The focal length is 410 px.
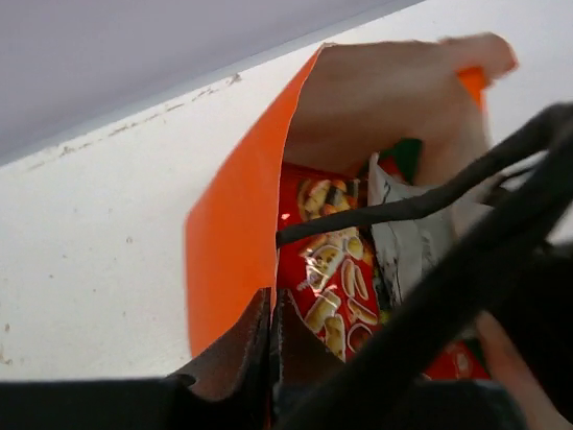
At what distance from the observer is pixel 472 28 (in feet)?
1.669

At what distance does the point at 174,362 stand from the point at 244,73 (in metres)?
0.356

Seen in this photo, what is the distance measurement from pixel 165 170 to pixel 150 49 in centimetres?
14.1

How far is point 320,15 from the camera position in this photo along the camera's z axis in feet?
1.737

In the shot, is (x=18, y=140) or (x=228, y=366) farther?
(x=18, y=140)

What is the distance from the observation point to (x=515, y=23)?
0.504 meters

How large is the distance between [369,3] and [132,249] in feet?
1.427

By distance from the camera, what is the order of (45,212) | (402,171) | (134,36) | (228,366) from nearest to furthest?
(228,366) < (402,171) < (134,36) < (45,212)

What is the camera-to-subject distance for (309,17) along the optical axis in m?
0.527

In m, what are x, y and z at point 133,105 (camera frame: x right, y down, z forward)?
(-0.197, -0.140, 0.530)

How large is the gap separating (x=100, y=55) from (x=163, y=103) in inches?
3.46

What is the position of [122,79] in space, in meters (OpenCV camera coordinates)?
(-0.202, -0.166, 0.509)

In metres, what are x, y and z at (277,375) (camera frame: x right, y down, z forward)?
(-0.002, 0.030, 0.076)

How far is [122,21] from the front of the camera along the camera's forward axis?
1.441ft

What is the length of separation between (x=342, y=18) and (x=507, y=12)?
0.685ft

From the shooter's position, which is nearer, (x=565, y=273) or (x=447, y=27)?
(x=565, y=273)

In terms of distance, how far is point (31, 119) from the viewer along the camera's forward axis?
0.513 meters

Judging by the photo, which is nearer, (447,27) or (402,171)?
(402,171)

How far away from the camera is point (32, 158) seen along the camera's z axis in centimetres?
52.3

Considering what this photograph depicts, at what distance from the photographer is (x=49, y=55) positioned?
1.457ft

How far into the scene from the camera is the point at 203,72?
53.4 centimetres

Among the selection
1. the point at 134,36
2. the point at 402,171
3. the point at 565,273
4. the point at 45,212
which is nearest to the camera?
the point at 565,273

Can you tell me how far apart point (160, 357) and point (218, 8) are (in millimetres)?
391
